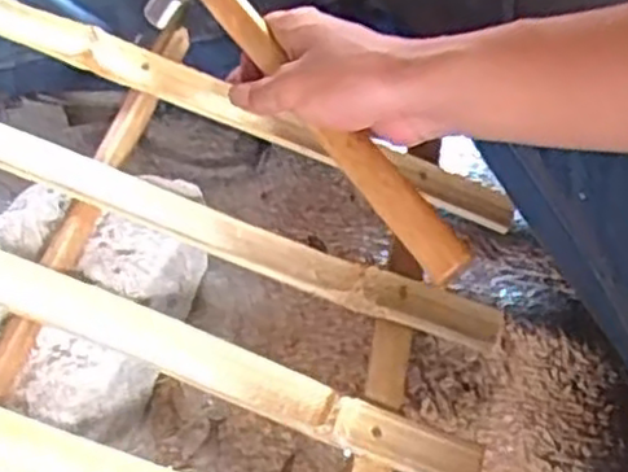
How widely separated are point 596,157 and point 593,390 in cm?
16.1

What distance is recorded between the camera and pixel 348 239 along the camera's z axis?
0.616 metres

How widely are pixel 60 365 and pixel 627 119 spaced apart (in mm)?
315

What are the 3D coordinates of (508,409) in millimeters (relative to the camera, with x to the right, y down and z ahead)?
(117, 104, 563)

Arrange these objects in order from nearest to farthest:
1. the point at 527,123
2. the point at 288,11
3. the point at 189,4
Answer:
the point at 527,123, the point at 288,11, the point at 189,4

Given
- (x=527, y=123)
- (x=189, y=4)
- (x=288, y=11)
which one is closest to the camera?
(x=527, y=123)

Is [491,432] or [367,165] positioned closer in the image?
[367,165]

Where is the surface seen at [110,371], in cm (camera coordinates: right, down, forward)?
(-11.0, 7.3, 49.9)

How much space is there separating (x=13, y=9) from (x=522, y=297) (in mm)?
368

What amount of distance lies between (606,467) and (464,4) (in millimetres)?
278

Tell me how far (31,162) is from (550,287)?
0.330 metres

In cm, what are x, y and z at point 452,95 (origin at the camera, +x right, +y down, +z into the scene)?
(6.8, -7.0, 45.5)

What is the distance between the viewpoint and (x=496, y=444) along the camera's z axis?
554mm

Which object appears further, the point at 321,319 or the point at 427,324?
the point at 321,319

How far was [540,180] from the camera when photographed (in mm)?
500

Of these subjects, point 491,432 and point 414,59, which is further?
point 491,432

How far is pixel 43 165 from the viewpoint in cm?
52.6

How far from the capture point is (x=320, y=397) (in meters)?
0.487

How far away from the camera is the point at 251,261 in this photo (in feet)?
1.722

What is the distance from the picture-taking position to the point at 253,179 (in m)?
0.638

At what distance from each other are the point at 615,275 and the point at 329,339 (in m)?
0.185

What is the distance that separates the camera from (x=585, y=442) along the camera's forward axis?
55.4cm

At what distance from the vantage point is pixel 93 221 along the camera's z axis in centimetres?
52.7
